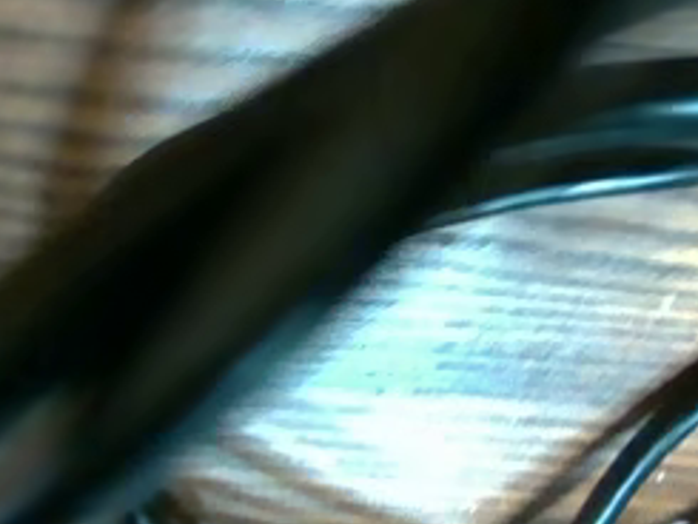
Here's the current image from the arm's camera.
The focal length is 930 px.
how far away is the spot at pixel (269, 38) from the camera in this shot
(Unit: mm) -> approximately 86 millimetres
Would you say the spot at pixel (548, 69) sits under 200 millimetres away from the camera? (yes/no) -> yes
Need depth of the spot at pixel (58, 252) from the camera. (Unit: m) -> approximately 0.108 metres
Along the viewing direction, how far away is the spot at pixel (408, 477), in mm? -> approximately 131 millimetres
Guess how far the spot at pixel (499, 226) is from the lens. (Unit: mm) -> approximately 101 millimetres
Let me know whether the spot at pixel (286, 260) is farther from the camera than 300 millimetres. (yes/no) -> no
